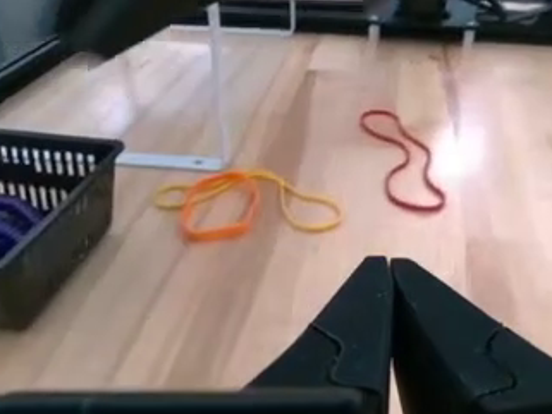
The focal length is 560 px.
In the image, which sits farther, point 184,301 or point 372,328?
point 184,301

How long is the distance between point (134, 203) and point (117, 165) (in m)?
0.054

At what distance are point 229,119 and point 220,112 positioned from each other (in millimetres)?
87

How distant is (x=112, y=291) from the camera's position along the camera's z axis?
303 millimetres

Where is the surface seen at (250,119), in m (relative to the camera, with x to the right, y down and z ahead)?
(-0.020, -0.073, 0.465)

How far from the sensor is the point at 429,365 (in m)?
0.073

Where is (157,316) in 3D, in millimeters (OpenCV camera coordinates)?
(-58, 54, 285)

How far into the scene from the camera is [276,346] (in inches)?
10.40

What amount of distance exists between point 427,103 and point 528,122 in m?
0.088

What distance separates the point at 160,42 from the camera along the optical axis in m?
0.632

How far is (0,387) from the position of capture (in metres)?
0.256

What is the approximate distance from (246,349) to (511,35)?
1.692ft

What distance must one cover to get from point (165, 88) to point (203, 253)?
25.0 cm

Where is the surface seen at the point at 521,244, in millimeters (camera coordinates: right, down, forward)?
(145, 22, 314)

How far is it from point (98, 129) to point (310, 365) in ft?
1.398

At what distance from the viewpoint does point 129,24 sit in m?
0.220

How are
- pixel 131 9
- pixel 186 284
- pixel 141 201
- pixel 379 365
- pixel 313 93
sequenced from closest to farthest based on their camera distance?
pixel 379 365 → pixel 131 9 → pixel 186 284 → pixel 141 201 → pixel 313 93

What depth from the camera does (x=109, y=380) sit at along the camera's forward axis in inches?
10.06

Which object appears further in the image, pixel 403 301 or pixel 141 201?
pixel 141 201

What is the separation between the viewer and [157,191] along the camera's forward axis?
0.379 meters

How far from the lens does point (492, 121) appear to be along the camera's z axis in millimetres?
447

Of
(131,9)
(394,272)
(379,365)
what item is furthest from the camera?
(131,9)

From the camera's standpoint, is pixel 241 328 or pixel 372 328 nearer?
pixel 372 328
